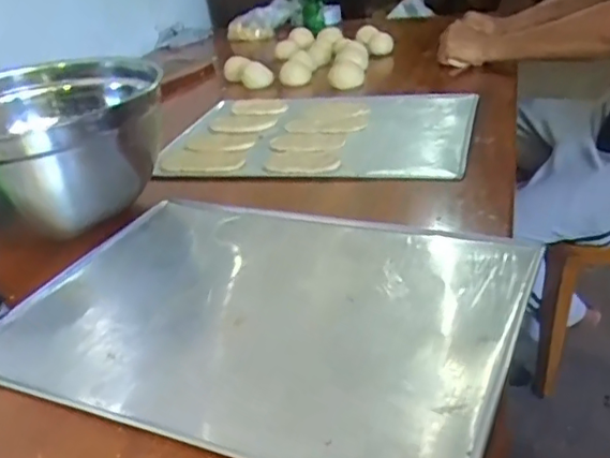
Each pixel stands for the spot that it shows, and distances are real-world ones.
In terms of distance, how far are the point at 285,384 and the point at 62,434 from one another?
0.166 m

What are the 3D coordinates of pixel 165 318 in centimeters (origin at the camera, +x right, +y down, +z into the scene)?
(-12.6, 8.0, 56.7)

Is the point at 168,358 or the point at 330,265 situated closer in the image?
the point at 168,358

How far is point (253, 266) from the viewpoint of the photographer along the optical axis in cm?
63.5

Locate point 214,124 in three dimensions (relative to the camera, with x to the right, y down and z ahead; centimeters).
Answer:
(-15.0, -17.4, 104.9)

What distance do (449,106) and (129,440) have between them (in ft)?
2.437

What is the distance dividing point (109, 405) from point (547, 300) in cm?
113.3

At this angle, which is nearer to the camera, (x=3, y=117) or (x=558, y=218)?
(x=3, y=117)

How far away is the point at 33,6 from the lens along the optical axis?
1.688m

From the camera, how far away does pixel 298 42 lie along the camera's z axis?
1377 mm

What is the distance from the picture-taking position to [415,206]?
2.595 ft

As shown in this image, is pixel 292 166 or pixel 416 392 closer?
pixel 416 392

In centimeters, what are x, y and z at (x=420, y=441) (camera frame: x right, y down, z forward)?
(7.5, 13.7, 40.5)

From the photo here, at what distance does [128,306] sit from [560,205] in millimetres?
848

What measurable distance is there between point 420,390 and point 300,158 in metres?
0.464

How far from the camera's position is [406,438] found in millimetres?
411

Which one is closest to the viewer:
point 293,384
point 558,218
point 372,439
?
point 372,439

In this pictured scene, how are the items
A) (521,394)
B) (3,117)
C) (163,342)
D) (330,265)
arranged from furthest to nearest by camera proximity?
(521,394)
(3,117)
(330,265)
(163,342)

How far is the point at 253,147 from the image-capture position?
0.937m

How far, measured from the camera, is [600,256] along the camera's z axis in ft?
4.115

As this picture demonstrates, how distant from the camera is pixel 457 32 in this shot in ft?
3.978

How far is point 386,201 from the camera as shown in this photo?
804mm

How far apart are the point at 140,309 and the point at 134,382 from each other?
0.106 m
